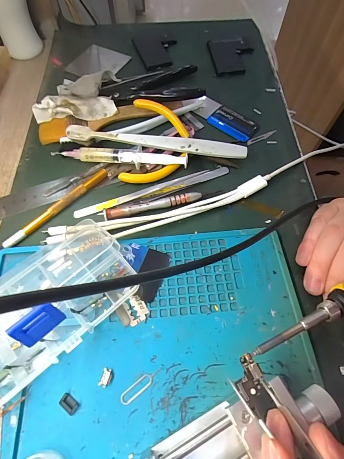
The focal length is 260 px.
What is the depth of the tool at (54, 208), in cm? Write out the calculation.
Opposite edges: (4, 248), (107, 170)
True size across the view ≈ 12.3 cm
Size in the image = √((107 − 4)² + (248 − 170)²) = 129 px
Depth = focal length × true size ÷ size in the image = 260 × 12.3 ÷ 129 = 24.8 cm
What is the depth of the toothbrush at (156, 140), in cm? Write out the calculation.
Opposite edges: (66, 132), (247, 153)
True size across the view ≈ 18.9 cm
Size in the image = √((247 − 66)² + (153 − 132)²) = 182 px
Depth = focal length × true size ÷ size in the image = 260 × 18.9 ÷ 182 = 27.0 cm
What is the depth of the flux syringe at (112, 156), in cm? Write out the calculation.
Opposite edges: (54, 152), (187, 165)
True size across the view ≈ 13.8 cm
Size in the image = √((187 − 54)² + (165 − 152)²) = 134 px
Depth = focal length × true size ÷ size in the image = 260 × 13.8 ÷ 134 = 26.8 cm
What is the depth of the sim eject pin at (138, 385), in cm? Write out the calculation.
Opposite edges: (121, 403), (160, 368)
True size across the view ≈ 3.7 cm
Size in the image = √((160 − 121)² + (403 − 368)²) = 52 px
Depth = focal length × true size ÷ size in the image = 260 × 3.7 ÷ 52 = 18.5 cm
